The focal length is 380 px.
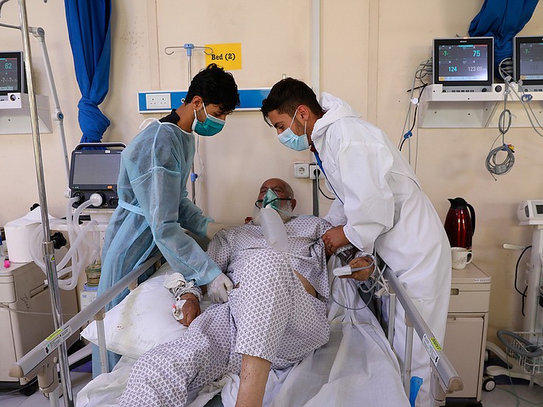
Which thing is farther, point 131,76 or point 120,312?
point 131,76

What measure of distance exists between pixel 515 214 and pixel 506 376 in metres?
0.95

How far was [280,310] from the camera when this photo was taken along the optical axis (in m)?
1.12

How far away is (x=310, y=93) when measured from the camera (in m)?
1.65

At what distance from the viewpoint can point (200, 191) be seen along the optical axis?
7.96ft

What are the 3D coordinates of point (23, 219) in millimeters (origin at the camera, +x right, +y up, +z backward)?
(-1399, -90, -2161)

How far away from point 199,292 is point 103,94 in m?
1.41

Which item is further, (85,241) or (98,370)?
(85,241)

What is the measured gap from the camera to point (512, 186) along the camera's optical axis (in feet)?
7.31

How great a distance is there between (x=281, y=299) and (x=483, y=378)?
63.3 inches

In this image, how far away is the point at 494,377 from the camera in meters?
2.16

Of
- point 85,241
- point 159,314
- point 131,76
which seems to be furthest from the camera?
point 131,76

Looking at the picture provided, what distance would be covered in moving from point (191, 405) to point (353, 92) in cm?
181

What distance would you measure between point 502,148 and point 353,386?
1508 millimetres

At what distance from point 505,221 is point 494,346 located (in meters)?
0.74

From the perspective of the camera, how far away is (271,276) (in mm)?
1138

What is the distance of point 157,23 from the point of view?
2.27 m

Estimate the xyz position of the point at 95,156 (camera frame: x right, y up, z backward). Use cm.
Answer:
(-91, 25, -198)

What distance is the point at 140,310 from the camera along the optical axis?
56.8 inches

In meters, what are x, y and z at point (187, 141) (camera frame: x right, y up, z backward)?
(-0.39, 0.29, -1.78)

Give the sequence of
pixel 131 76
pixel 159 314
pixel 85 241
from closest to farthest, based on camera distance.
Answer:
pixel 159 314
pixel 85 241
pixel 131 76

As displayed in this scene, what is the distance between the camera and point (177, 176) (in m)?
1.60

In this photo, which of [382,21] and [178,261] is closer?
[178,261]
